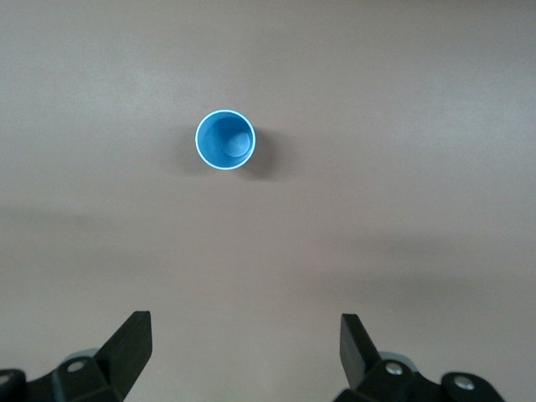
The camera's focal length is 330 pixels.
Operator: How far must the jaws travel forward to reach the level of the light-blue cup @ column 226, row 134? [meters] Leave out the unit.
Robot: 0.380
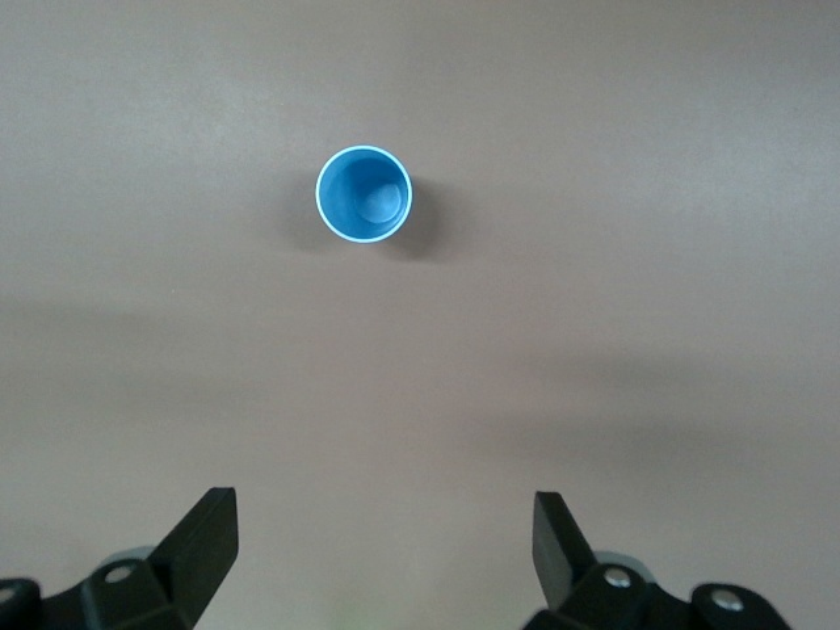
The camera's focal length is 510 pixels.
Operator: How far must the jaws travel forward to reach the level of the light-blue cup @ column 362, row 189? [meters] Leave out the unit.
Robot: 0.373
